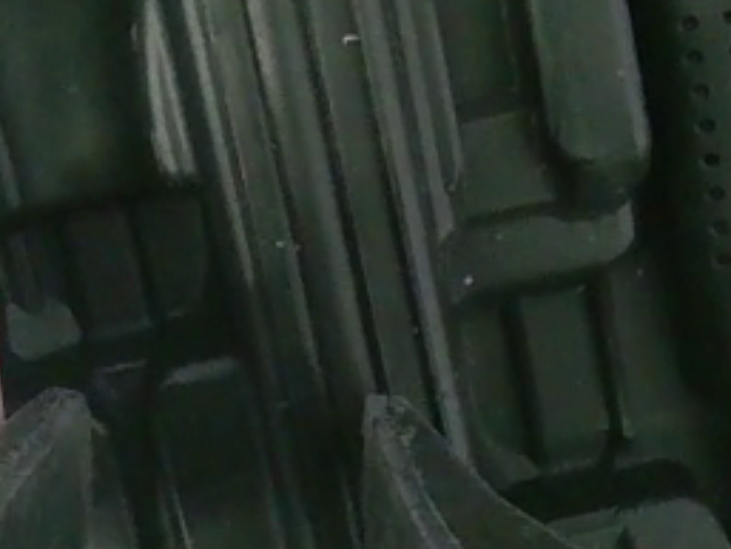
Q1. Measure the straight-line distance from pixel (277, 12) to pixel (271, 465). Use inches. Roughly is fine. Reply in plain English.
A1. The 3D distance between pixel (277, 12) and pixel (271, 465) comes to 2 in.

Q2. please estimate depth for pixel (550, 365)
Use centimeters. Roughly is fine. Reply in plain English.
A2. In camera coordinates, pixel (550, 365) has a depth of 18 cm.

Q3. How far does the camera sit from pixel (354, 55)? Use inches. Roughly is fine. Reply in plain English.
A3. From the viewpoint of this photo, pixel (354, 55) is 6 in away.

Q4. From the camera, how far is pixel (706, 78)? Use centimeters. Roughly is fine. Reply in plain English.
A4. In this image, the depth of pixel (706, 78) is roughly 17 cm.

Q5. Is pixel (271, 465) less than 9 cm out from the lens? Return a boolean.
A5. False

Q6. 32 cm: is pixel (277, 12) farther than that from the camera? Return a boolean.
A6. False

